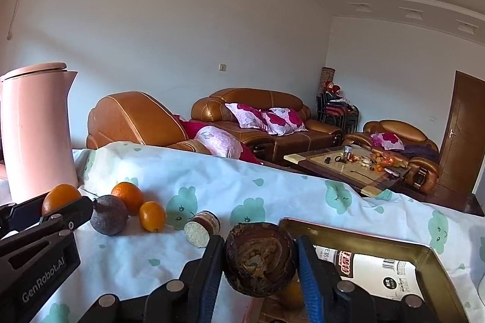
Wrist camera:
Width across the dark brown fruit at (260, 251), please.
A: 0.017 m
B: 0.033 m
B: 0.033 m
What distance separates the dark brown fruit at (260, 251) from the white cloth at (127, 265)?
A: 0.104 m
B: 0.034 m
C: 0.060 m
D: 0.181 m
D: 0.181 m
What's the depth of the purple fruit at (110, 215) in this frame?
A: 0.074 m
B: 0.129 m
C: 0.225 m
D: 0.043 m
C: 0.225 m
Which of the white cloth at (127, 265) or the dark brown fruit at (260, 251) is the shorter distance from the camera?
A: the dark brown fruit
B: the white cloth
A: the dark brown fruit
